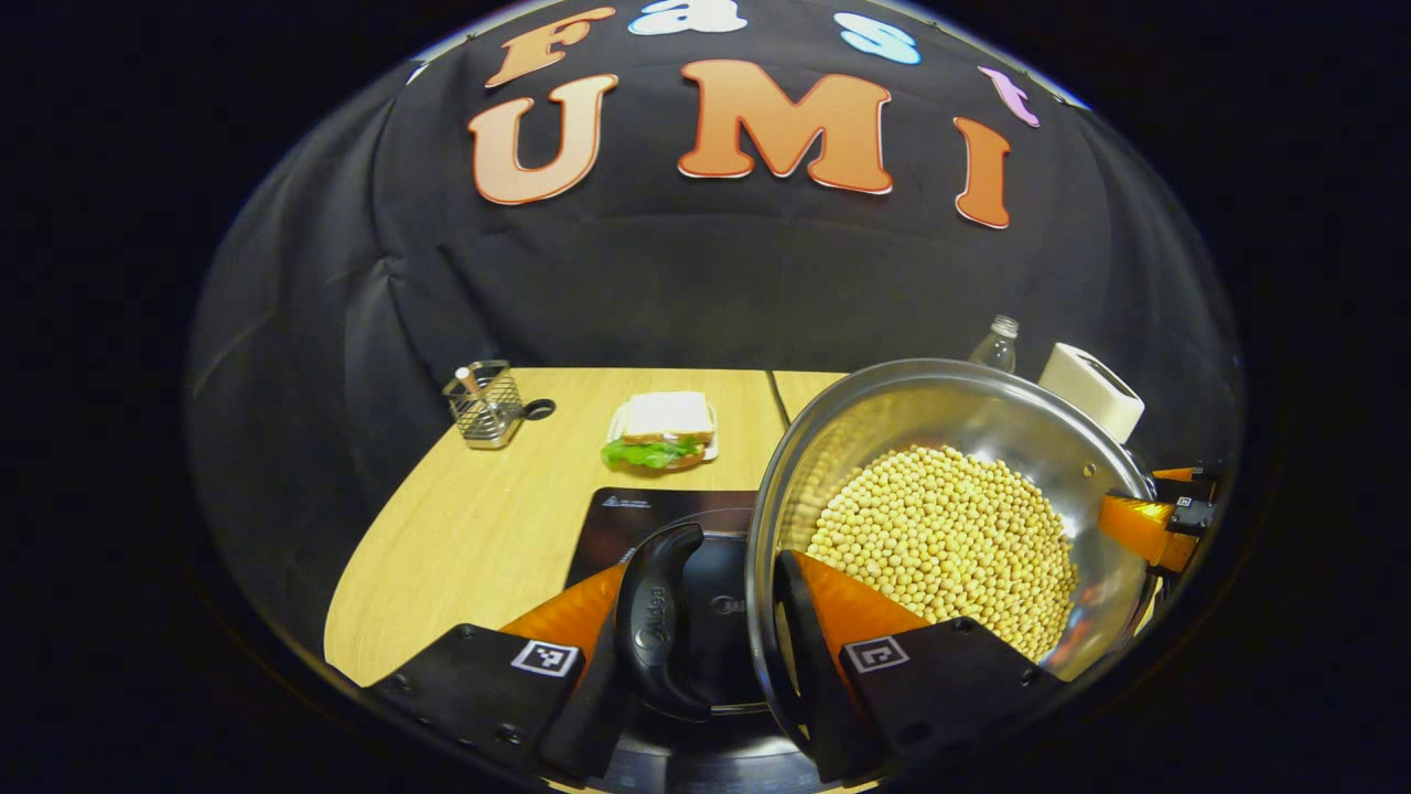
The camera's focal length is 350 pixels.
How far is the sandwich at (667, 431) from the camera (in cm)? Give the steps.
Real size ~ 10.6 cm
Edge pixels: (621, 431), (714, 431)
Size in pixels = 714 - 621 = 93 px
Distance = focal length * real size / size in pixels = 350 * 10.6 / 93 = 39.9 cm
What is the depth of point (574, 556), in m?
0.237
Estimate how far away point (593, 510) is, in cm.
28.4
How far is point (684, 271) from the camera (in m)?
0.571
